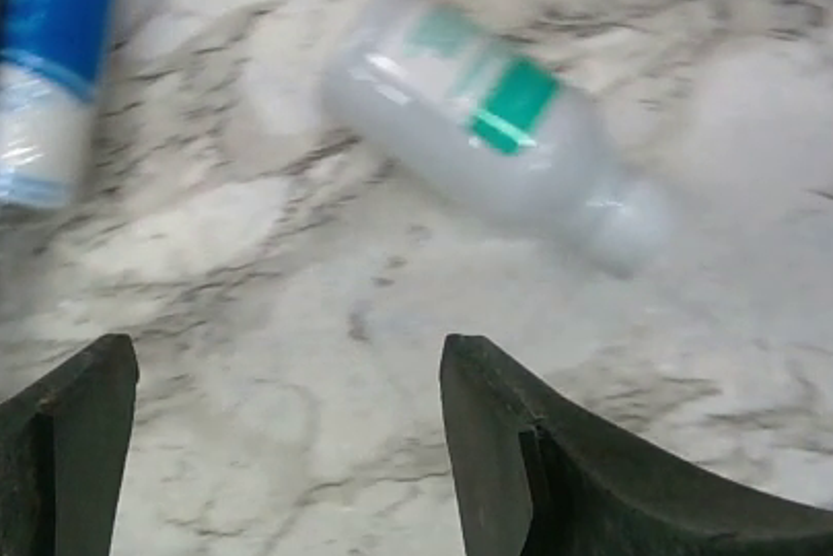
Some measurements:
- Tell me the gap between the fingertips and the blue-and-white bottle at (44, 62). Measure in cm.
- About 13.8 centimeters.
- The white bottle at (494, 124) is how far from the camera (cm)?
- That's 20.5 centimeters.
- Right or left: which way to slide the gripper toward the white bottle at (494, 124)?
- Right, judging by the image.
